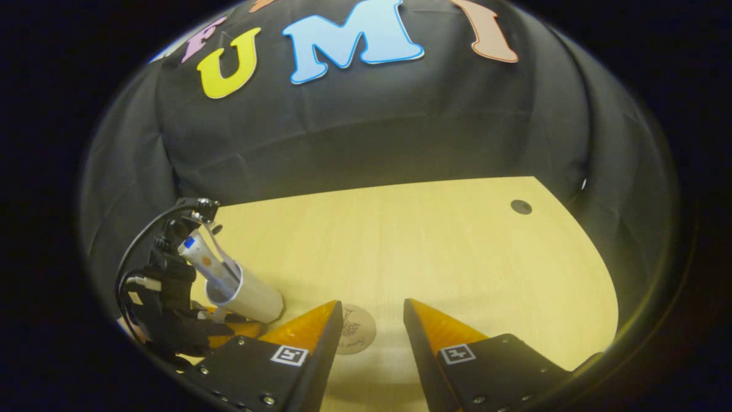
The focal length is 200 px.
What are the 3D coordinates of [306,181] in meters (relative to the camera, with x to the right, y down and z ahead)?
(-0.197, -0.094, 0.629)

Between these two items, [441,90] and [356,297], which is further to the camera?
[441,90]

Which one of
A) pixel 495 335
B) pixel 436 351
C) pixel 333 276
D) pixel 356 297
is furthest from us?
pixel 333 276

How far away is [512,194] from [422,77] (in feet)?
1.326

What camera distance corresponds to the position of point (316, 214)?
18.94 inches

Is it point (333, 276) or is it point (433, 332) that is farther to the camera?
point (333, 276)

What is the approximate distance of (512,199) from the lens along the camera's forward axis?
0.384 meters

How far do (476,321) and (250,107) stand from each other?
31.98 inches

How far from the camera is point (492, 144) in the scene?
447mm

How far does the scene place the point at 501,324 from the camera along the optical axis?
17.4cm

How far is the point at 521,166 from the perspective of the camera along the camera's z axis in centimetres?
46.2

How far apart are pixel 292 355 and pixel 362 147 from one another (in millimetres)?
539

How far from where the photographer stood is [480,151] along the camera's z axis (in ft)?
1.540

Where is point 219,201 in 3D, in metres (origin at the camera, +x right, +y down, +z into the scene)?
(-0.668, -0.037, 0.720)

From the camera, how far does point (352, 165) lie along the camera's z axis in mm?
570

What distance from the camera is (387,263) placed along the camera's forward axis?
0.316 metres

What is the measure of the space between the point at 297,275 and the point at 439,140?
0.492 m

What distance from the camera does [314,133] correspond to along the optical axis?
0.528 meters

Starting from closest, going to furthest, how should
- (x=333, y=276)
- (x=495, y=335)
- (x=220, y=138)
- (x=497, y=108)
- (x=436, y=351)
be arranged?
1. (x=436, y=351)
2. (x=495, y=335)
3. (x=333, y=276)
4. (x=497, y=108)
5. (x=220, y=138)

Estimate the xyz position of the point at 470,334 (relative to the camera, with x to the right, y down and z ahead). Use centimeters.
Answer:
(5.9, 8.3, 7.8)

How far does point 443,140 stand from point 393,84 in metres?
0.214

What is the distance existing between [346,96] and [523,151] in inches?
21.17

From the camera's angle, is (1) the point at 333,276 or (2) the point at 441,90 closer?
(1) the point at 333,276
